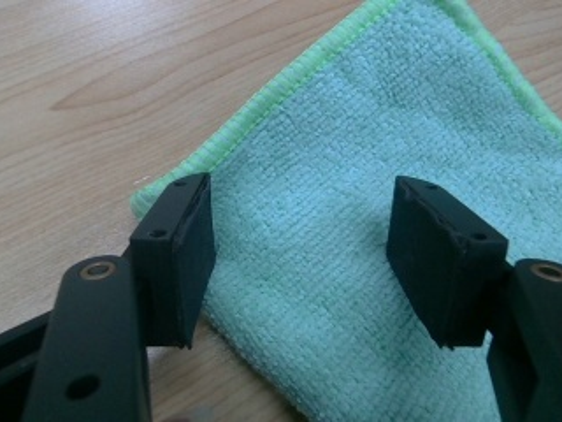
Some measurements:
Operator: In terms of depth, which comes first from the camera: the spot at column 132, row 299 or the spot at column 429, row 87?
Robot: the spot at column 132, row 299
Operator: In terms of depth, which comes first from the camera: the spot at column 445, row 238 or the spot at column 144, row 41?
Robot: the spot at column 445, row 238
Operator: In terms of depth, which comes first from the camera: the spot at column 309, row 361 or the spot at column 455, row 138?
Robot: the spot at column 309, row 361
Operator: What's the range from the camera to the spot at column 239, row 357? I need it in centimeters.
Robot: ~9.6 cm
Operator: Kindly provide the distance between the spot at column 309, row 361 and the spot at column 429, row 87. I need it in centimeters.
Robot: ~9.2 cm
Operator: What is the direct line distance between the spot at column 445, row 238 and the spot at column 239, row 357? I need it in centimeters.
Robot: ~5.7 cm
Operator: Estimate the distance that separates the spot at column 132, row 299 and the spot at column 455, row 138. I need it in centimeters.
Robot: ~10.4 cm
